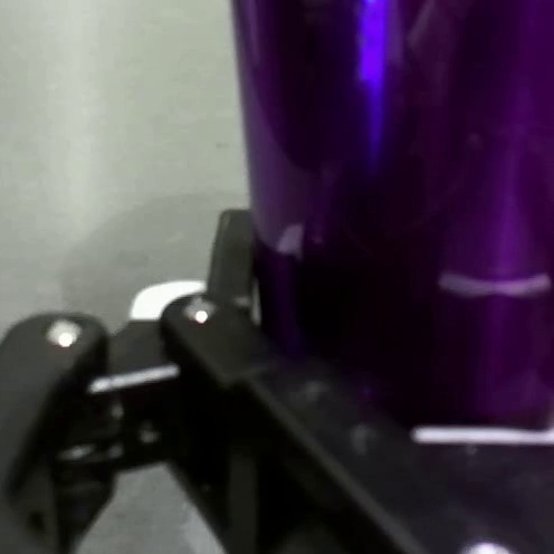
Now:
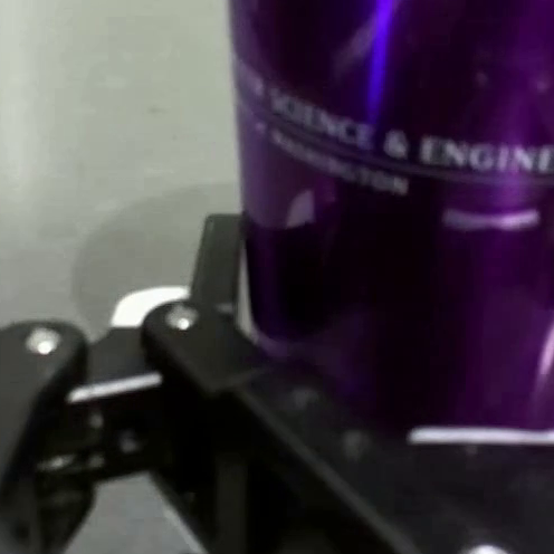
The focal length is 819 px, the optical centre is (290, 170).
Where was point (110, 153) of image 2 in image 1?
[179, 185]
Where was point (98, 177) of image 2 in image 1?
[169, 207]
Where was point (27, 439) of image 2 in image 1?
on the gripper
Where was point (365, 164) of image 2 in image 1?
moved
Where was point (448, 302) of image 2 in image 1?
moved
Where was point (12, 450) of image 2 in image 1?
on the gripper
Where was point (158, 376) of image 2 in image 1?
on the gripper
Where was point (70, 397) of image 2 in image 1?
on the gripper
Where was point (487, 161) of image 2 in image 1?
moved
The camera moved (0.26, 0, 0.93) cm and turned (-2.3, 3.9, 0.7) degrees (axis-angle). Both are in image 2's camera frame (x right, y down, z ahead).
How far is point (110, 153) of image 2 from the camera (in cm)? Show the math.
In image 1: (179, 185)
Lens distortion: small
Without the rotation = (179, 185) rotated by (2.3, -3.9, -0.7) degrees = (122, 154)
Parallax in x = 122 - 110 = 12 px
Pixels from centre = 122 - 290 = -168 px
Depth = (focal length × move right - pixels from centre × move ahead) / parallax = (819 × 0.26 - (-168) × 0.93) / 12 = (212.94 - (-156.24)) / 12 = 369.18 / 12 = 30.8 cm
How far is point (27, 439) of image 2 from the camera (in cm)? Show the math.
In image 1: it moves with the camera, so can't triangulate
Estimated depth ≈ 9.2 cm
